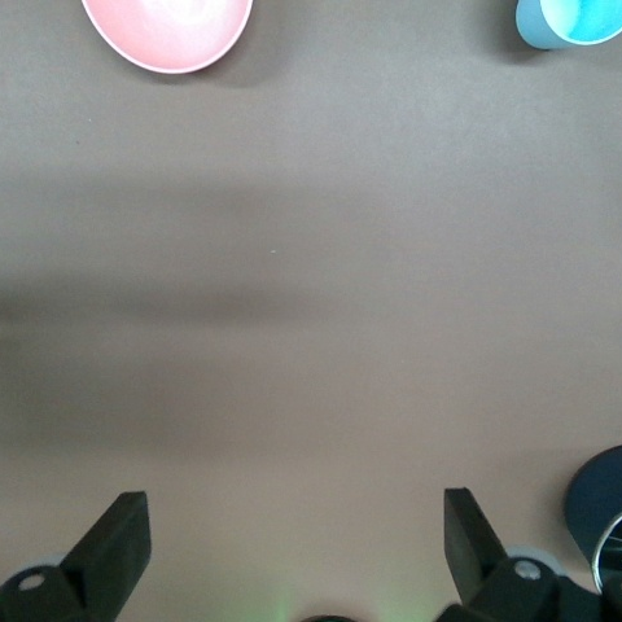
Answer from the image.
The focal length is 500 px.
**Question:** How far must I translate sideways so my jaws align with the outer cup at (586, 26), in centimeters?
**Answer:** Right: 22.3 cm

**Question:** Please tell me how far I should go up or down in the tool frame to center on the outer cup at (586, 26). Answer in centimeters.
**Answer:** Up: 26.6 cm

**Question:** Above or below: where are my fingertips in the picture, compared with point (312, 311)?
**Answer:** Below

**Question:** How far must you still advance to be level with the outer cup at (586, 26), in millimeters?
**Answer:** ~276 mm

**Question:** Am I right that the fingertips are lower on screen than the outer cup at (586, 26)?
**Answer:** Yes

